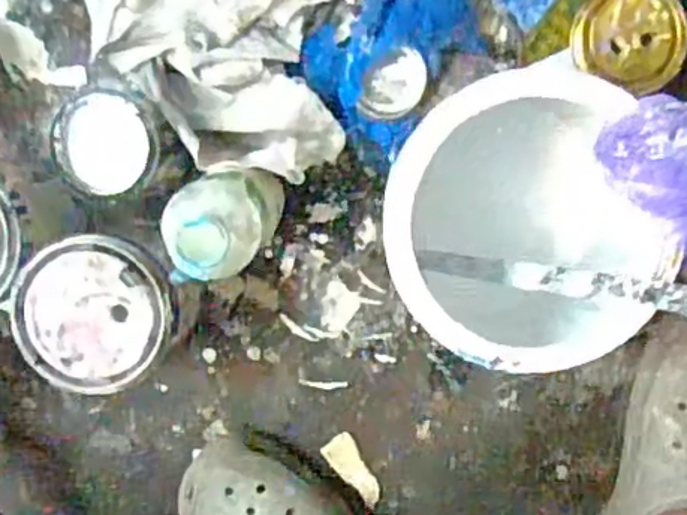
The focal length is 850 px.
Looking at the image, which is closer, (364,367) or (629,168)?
(629,168)

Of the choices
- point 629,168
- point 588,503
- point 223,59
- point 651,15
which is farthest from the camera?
point 588,503

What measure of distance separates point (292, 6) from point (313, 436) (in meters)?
0.33

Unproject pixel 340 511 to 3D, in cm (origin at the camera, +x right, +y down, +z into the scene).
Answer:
(-0.2, 20.4, 66.9)

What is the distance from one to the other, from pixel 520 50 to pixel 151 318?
34.1cm

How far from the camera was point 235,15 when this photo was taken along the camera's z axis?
61.8 centimetres

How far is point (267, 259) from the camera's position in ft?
2.23

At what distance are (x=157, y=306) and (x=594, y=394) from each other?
360 mm

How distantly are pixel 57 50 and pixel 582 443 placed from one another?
51.7cm

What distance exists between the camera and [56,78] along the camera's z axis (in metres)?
0.67

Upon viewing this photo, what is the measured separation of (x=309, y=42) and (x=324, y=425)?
11.81 inches

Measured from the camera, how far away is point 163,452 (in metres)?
0.71

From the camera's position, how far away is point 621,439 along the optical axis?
0.67m

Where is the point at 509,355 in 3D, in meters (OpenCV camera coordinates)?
(0.095, 0.057, 0.482)

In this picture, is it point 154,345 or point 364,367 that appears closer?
point 154,345

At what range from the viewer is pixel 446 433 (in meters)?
0.69

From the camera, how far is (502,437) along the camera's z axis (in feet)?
2.26

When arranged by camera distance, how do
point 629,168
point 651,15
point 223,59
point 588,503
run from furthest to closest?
1. point 588,503
2. point 223,59
3. point 651,15
4. point 629,168

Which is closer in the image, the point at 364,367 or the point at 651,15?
the point at 651,15

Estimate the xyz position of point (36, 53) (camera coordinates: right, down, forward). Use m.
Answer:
(-0.232, -0.153, 0.671)

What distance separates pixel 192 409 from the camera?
69.9 centimetres

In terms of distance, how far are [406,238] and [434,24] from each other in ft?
0.73

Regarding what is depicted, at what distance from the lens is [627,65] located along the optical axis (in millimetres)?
536
